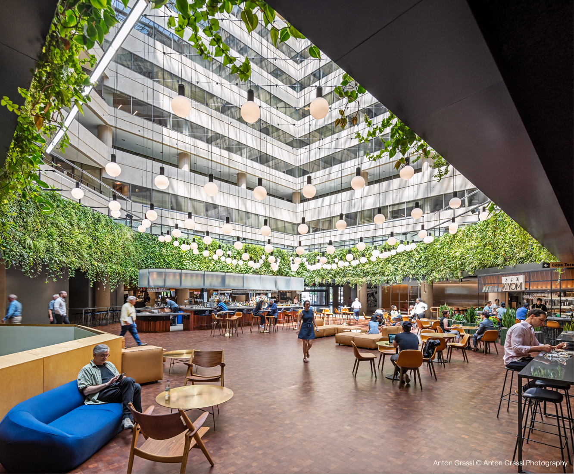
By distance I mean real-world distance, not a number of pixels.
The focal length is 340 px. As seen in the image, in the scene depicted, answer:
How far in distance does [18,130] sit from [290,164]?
80.9ft

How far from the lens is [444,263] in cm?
1820

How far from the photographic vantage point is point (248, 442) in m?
3.94

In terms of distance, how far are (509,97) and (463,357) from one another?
9.35 metres

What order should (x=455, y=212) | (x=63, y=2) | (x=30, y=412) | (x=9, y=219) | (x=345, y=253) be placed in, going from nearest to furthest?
(x=63, y=2) < (x=30, y=412) < (x=9, y=219) < (x=455, y=212) < (x=345, y=253)

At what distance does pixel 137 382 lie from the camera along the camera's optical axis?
618cm

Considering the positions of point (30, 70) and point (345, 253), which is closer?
point (30, 70)

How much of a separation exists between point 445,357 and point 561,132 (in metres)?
8.52

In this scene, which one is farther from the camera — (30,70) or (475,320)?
(475,320)

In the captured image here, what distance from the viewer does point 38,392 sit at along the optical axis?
3957 mm

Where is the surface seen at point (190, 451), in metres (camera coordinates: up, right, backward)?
(-2.36, -1.06, -3.70)

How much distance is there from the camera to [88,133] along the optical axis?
14.8m

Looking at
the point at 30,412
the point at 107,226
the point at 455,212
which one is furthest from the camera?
the point at 455,212

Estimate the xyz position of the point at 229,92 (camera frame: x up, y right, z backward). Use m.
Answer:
(9.77, -3.92, -22.73)

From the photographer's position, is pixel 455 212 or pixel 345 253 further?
pixel 345 253

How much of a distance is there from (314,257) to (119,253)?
46.0 feet

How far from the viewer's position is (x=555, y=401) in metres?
3.60

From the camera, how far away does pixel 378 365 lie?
25.5 ft

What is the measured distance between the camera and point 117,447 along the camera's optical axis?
3.75 meters

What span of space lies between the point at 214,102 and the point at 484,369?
817 inches

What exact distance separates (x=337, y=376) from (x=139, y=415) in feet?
16.2

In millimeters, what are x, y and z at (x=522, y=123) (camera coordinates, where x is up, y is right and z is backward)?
(690, 1427, -2035)

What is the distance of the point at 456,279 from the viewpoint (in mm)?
17750
